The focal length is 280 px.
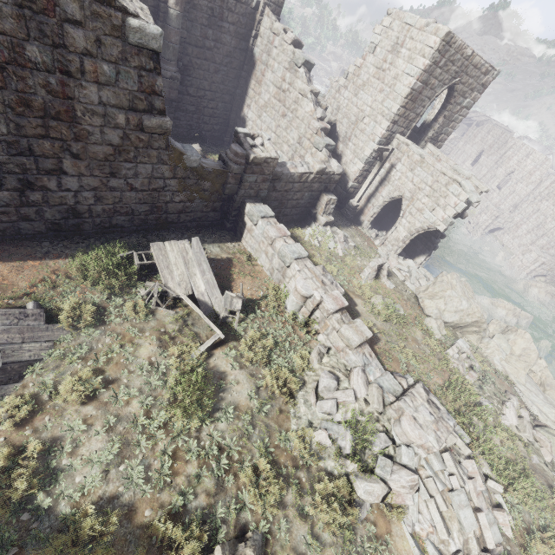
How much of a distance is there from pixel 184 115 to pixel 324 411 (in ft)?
58.7

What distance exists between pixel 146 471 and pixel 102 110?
8.05 m

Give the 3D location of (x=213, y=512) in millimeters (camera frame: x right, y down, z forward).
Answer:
(-1171, 4309, 5098)

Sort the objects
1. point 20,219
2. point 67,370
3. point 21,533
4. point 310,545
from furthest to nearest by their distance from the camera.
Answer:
point 20,219 > point 67,370 > point 310,545 > point 21,533

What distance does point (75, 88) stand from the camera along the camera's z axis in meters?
6.21

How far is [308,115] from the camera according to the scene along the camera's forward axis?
1388 centimetres

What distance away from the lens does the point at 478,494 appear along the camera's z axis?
6668mm

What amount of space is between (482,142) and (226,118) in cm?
4608

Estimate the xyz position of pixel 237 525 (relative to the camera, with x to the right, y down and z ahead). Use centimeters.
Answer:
(-74, 453, 508)

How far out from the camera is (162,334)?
7.34 metres

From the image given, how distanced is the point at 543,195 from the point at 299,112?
118 feet

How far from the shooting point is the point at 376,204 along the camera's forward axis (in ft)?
57.6

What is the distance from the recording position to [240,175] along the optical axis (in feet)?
33.9

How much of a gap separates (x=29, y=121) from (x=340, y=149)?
16378mm

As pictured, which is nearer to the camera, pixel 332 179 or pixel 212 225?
pixel 212 225

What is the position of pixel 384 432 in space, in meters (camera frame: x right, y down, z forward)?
(2.71, 3.92, 7.02)

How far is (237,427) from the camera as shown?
248 inches

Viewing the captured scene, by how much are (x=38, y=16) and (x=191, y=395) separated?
26.5 feet

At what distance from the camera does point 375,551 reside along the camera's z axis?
5.47m

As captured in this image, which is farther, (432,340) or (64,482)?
(432,340)

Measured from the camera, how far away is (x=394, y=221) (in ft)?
66.4

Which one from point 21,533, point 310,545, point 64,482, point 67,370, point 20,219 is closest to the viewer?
point 21,533
